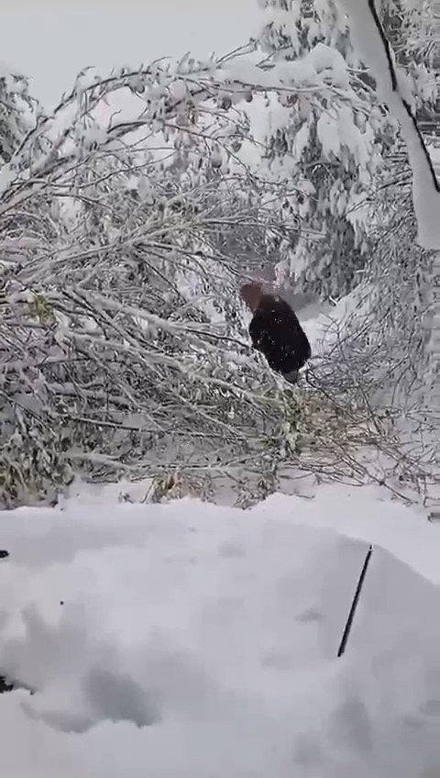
the thin metal rod in snow depth ... 3.6 m
